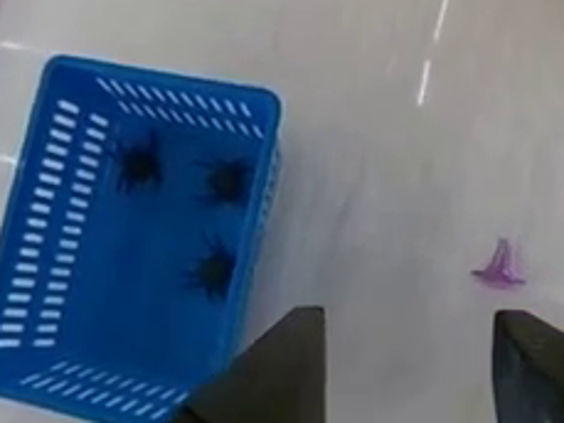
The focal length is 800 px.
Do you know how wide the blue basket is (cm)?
about 12cm

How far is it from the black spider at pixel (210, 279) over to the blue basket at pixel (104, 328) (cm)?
about 6cm

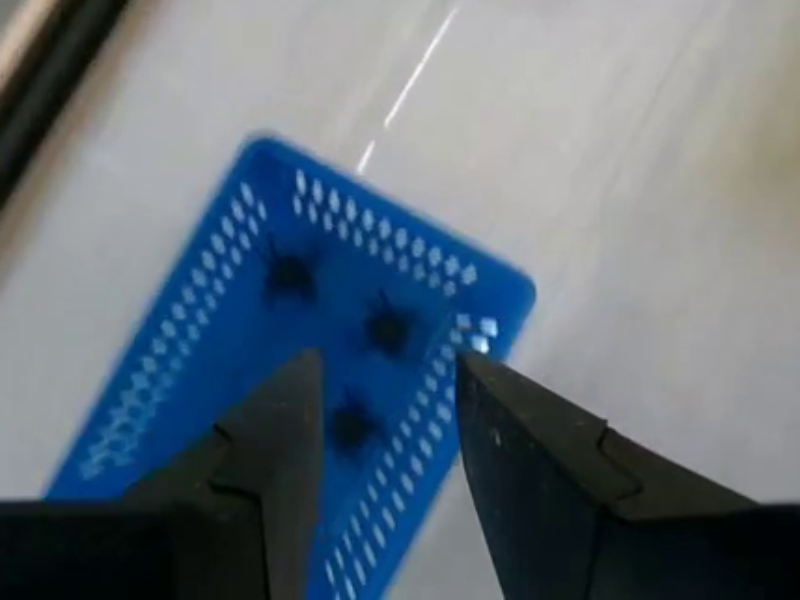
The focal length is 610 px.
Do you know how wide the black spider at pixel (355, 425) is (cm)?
about 2cm

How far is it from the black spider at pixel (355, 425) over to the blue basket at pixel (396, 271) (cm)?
about 7cm

